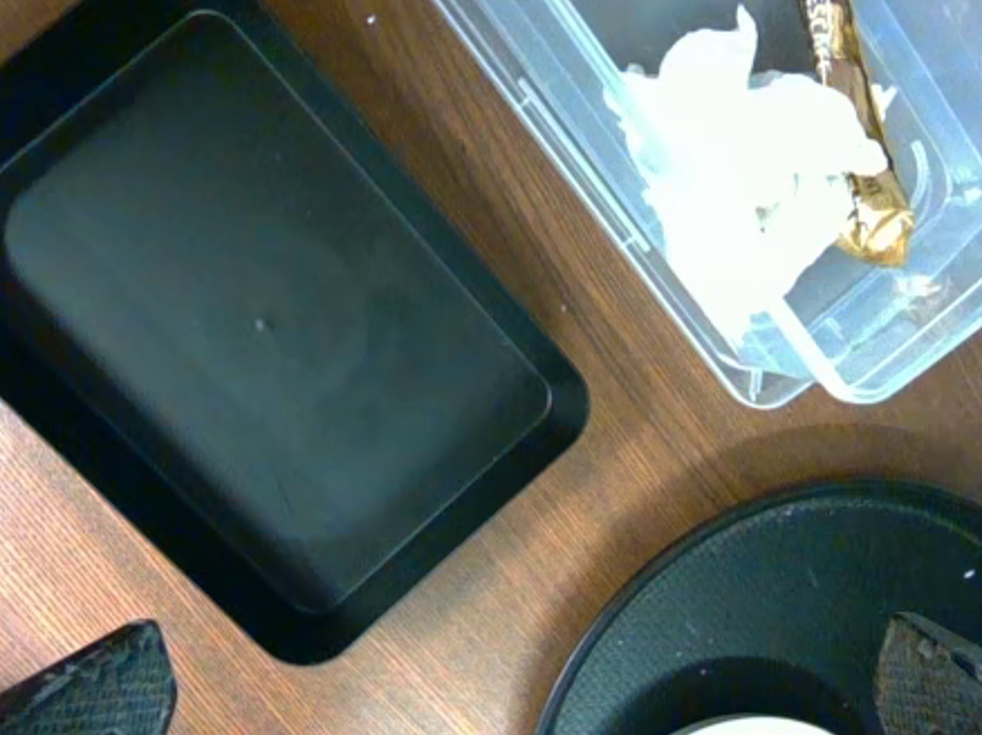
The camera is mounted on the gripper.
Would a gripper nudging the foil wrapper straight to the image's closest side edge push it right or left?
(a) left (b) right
b
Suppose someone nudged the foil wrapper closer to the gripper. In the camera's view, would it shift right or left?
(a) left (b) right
a
